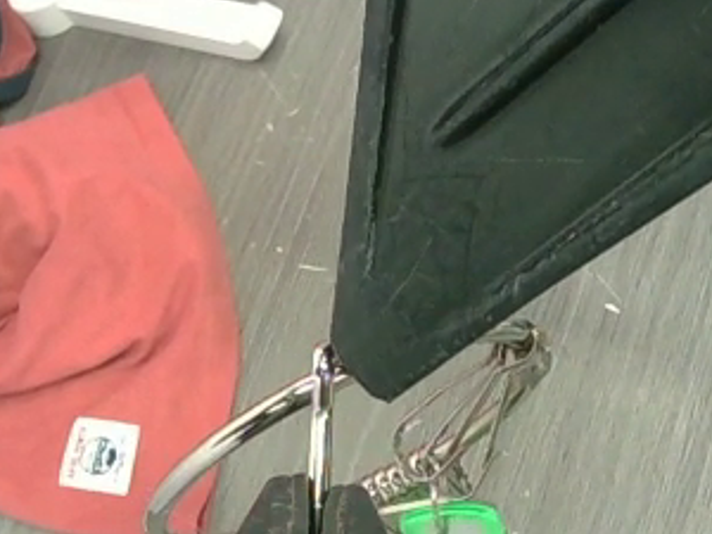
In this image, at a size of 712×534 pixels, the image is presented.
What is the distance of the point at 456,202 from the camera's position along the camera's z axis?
0.406 feet

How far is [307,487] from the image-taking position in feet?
0.437

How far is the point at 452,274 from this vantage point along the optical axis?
0.412 feet

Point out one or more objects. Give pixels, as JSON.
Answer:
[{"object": "green tag", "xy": [459, 525]}]

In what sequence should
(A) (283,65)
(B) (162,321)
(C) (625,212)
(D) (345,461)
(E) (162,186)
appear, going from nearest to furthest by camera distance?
(C) (625,212), (D) (345,461), (B) (162,321), (E) (162,186), (A) (283,65)

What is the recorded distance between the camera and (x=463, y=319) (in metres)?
0.126

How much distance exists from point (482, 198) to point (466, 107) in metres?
0.011

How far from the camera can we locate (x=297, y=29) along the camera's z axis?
625 mm

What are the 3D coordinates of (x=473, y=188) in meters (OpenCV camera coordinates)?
(0.015, -0.010, 0.123)

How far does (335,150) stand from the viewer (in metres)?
0.580

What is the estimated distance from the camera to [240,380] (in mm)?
527

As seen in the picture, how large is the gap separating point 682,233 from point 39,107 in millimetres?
419

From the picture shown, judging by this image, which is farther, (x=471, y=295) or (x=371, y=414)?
(x=371, y=414)

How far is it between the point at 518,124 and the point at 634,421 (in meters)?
0.388

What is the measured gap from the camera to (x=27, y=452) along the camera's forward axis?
52.2 cm

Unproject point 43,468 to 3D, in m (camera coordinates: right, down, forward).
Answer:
(-0.178, 0.115, 0.515)

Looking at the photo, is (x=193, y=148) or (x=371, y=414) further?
(x=193, y=148)

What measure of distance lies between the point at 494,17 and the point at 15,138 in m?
0.515
